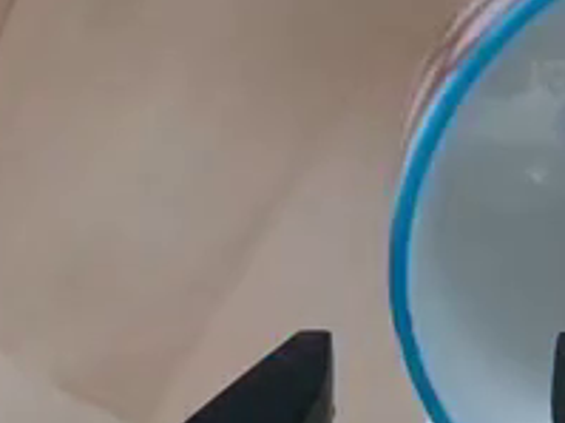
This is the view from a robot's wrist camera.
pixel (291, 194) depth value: 0.22 m.
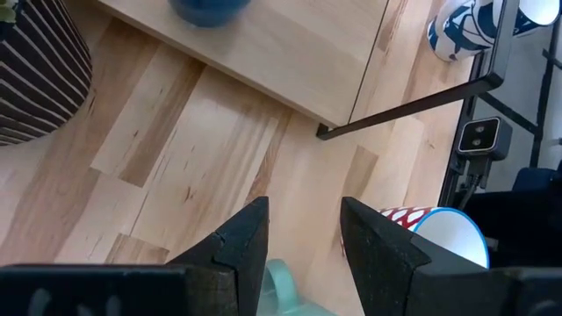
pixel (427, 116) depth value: 0.36 m.
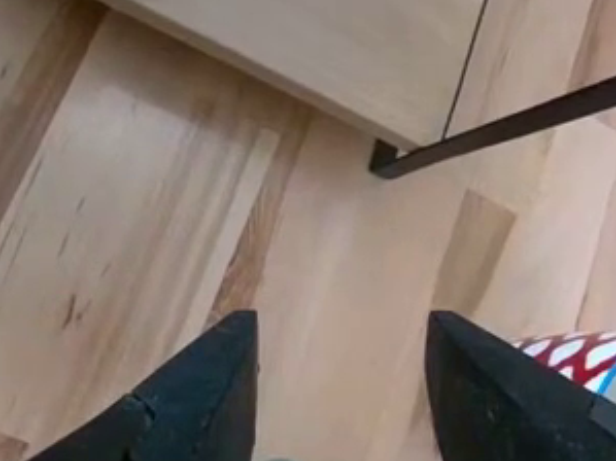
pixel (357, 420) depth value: 0.29 m.
